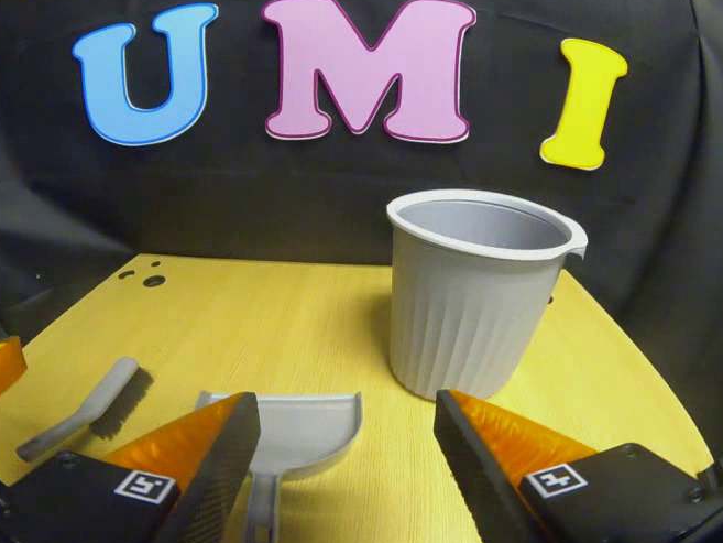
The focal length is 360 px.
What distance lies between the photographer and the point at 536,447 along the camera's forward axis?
0.091m

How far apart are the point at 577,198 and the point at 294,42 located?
0.572 metres

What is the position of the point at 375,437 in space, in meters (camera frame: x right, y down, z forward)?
(0.018, 0.208, 0.349)

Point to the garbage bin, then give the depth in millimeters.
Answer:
[473, 295], 290 millimeters

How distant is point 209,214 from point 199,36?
1.209 feet

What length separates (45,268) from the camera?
0.618m

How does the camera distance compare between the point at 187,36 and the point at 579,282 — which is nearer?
the point at 187,36

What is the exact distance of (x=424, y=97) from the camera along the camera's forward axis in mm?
456

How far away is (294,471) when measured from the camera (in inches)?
11.09

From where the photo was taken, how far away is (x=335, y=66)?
16.78 inches

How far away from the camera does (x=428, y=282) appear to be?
31.1cm

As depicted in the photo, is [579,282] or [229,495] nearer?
[229,495]

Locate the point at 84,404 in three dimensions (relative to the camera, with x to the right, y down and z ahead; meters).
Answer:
(-0.306, 0.180, 0.278)

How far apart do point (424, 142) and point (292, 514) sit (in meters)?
0.572

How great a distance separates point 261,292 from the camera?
0.630 metres

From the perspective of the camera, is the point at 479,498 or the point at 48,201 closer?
the point at 479,498

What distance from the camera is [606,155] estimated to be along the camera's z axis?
19.64 inches

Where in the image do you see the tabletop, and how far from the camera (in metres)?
(292, 317), 0.560 metres

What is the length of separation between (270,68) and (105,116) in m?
0.329

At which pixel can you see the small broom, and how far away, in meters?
(86, 412), 0.270 meters
